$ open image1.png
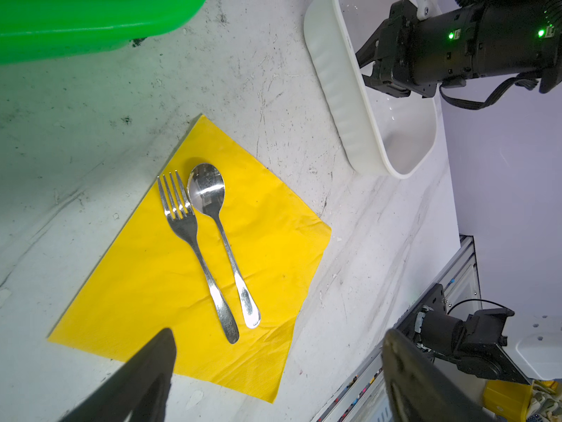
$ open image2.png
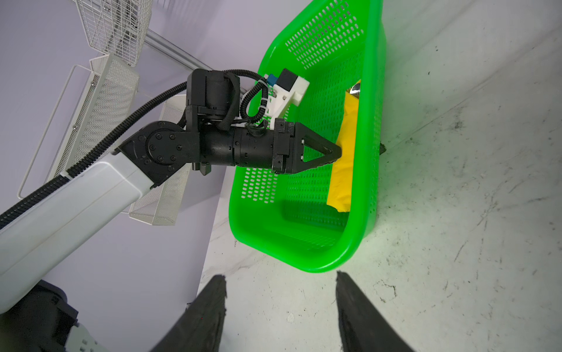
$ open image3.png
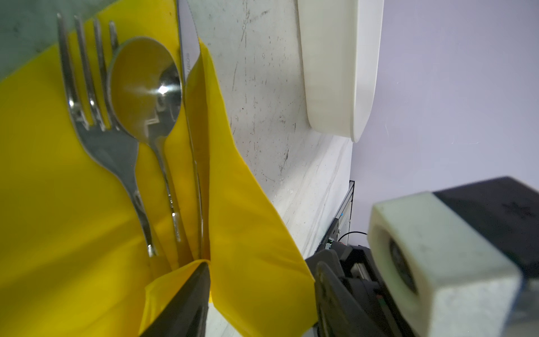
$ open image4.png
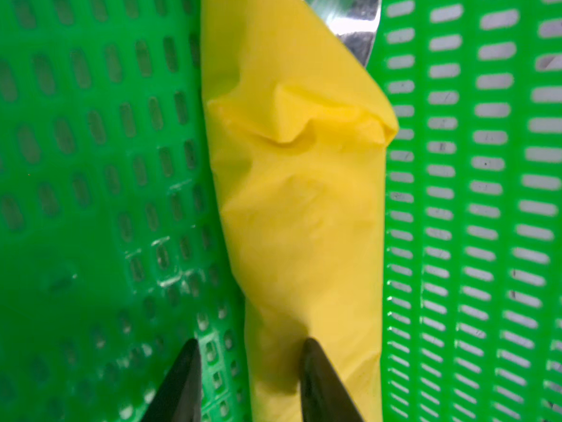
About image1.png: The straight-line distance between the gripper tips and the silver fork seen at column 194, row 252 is 5.7 inches.
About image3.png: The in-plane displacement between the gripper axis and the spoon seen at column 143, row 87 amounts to 2.2 inches to the left and 3.1 inches up.
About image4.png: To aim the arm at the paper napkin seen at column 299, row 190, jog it 0.5 inches to the right and 1.7 inches up.
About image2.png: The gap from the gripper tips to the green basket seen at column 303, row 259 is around 5.2 inches.
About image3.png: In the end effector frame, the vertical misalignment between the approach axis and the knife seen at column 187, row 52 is 3.7 inches up.
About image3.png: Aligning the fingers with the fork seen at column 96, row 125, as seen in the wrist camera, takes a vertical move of 2.6 inches up.
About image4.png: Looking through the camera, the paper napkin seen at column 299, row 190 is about 3.5 inches away.
